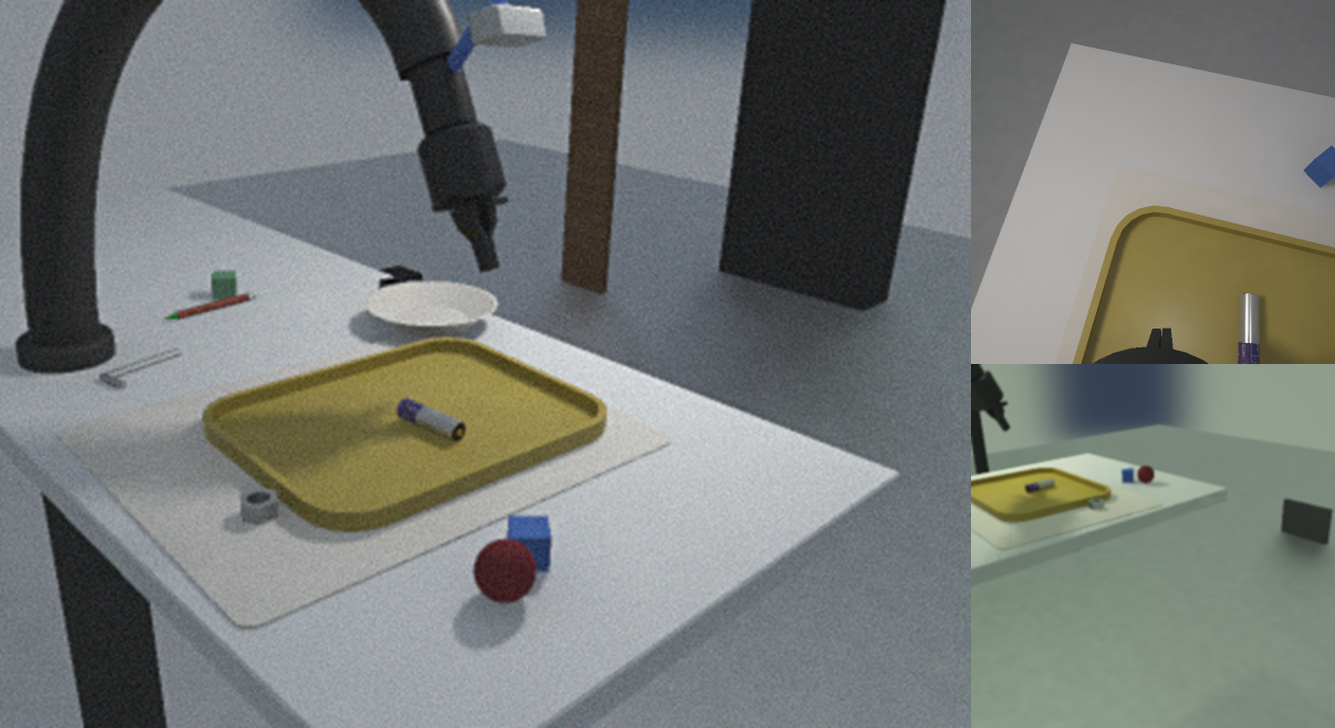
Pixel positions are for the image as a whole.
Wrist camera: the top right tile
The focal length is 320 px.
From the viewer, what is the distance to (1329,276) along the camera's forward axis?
30.0 cm

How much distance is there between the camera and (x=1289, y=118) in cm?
38.5

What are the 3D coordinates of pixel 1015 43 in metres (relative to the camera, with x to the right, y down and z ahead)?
(-0.621, -0.617, 1.582)

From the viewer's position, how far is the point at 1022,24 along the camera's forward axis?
1.633 metres

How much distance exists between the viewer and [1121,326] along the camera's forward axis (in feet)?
0.902

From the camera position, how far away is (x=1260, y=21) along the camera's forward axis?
1.720 metres

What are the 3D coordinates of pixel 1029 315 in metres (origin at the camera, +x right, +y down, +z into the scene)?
(-0.110, 0.121, 0.282)

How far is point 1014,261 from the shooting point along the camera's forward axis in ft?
0.992

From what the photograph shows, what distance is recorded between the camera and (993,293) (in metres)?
0.289

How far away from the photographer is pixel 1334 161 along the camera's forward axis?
33.0cm

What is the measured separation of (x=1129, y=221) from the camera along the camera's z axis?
0.304m

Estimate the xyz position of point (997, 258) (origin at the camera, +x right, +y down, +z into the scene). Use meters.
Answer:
(-0.145, 0.073, 0.303)

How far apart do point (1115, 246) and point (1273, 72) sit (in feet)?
5.047
